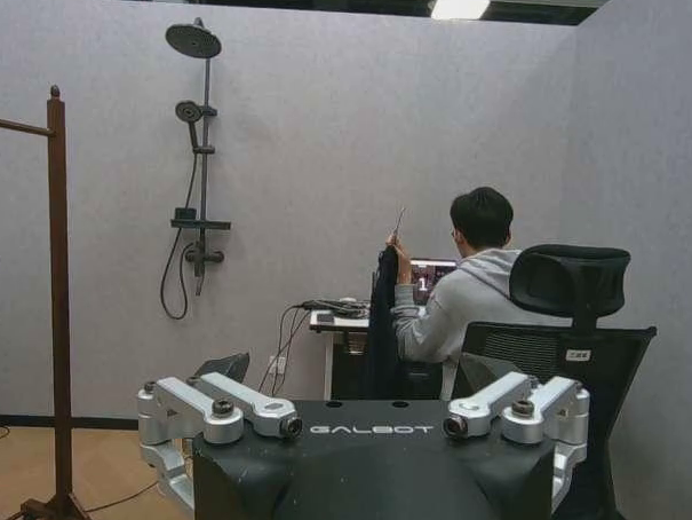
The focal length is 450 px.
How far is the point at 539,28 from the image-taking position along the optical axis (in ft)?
7.291

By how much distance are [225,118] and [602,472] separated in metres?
2.055

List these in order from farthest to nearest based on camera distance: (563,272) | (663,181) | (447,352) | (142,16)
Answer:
(142,16)
(663,181)
(447,352)
(563,272)

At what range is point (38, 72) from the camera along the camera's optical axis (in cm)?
214.7

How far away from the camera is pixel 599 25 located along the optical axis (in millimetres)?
2040

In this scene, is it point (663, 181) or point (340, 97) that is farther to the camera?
point (340, 97)

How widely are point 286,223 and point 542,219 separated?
4.304 ft

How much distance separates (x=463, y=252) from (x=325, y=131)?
3.559ft

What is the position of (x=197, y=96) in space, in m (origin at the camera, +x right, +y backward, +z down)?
(-0.735, -2.187, -0.809)

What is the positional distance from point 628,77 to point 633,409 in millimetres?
1320

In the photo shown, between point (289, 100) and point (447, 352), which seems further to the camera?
point (289, 100)

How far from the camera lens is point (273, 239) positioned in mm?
2267

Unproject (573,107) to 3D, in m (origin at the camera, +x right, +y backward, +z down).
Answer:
(1.130, -2.230, -0.760)

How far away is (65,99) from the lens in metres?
2.150

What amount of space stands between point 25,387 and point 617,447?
2.797m

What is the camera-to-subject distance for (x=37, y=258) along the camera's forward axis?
2230 millimetres

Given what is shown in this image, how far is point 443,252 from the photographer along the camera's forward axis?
230.8 centimetres

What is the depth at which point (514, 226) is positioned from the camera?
226.6 cm

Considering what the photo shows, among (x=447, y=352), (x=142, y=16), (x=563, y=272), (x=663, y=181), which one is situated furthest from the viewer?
(x=142, y=16)

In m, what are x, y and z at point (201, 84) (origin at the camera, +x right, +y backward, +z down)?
(-0.711, -2.182, -0.869)

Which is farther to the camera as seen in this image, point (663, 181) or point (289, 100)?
point (289, 100)

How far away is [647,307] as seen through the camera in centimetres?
166.5

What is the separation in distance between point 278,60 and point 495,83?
1.087 metres
